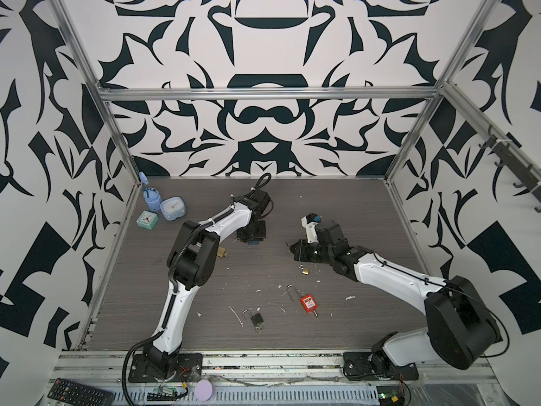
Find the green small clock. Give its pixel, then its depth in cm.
(146, 219), 106.0 cm
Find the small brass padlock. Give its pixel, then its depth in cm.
(305, 270), 94.0 cm
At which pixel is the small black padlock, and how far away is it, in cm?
(257, 319), 84.0 cm
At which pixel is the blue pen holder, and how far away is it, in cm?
(153, 198), 106.5 cm
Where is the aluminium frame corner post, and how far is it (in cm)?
(132, 165), 119.5 cm
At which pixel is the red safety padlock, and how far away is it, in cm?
(307, 301), 86.1 cm
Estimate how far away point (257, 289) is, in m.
0.902
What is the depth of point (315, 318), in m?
0.842
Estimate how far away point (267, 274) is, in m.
0.938
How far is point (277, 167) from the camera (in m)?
1.250
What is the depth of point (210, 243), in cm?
57.4
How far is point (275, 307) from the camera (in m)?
0.870
